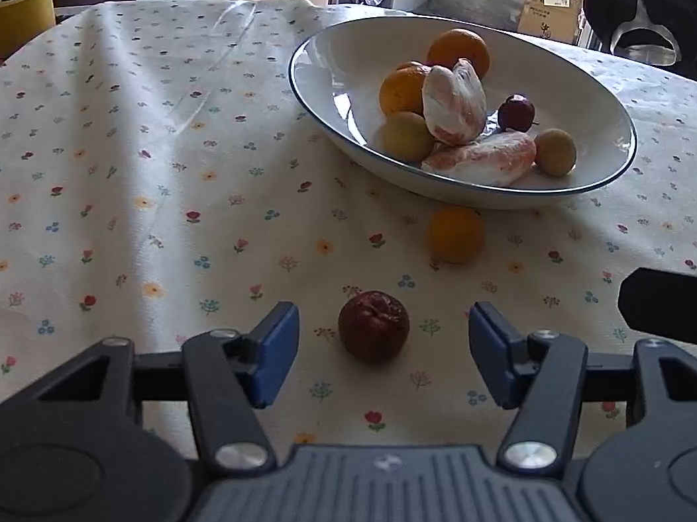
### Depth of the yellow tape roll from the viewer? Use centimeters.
approximately 32.0 cm

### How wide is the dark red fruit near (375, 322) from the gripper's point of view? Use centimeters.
approximately 2.5 cm

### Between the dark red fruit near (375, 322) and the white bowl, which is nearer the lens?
the dark red fruit

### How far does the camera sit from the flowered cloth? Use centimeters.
approximately 21.3 cm

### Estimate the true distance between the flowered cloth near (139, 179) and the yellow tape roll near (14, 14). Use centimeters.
approximately 28.0 cm

